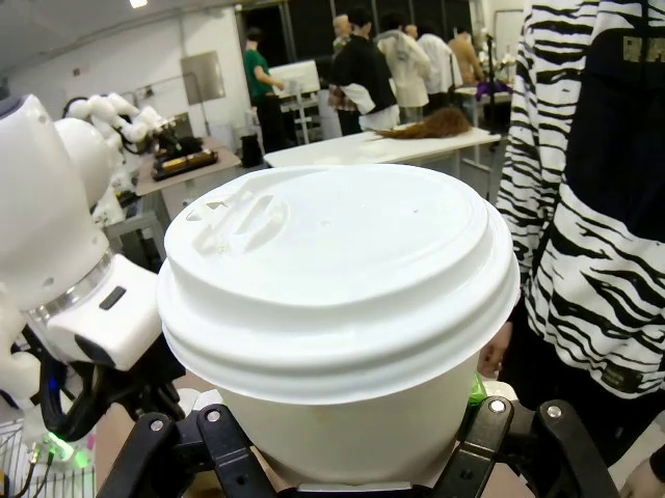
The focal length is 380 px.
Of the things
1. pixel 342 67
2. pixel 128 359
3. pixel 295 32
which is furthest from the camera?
pixel 295 32

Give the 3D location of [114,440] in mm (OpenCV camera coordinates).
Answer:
(-392, 329, 543)

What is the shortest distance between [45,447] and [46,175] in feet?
2.661

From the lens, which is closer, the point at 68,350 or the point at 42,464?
the point at 68,350

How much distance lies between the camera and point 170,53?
5.134 m

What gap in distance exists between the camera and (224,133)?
6.056 m

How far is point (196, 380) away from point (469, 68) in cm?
458.4

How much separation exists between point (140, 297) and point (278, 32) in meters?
6.796

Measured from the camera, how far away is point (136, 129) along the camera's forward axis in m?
1.882

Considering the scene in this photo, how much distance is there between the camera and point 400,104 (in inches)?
129.70

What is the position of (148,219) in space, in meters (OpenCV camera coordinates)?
(-1.030, -0.211, 1.932)

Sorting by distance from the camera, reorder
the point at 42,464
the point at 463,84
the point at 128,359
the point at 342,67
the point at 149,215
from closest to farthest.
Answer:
1. the point at 128,359
2. the point at 42,464
3. the point at 149,215
4. the point at 342,67
5. the point at 463,84

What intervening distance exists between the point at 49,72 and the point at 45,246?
683.7cm

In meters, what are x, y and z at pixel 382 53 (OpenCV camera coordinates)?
(0.420, -1.724, 2.863)

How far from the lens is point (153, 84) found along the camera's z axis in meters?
5.240

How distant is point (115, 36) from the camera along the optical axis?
4.630 metres

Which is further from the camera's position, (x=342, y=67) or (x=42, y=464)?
(x=342, y=67)

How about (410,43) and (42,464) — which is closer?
(42,464)

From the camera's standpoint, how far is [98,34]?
14.680 ft

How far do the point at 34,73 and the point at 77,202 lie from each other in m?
6.917

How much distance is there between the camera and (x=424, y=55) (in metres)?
3.199

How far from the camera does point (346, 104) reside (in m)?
3.154

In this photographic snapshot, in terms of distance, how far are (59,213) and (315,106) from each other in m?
5.454
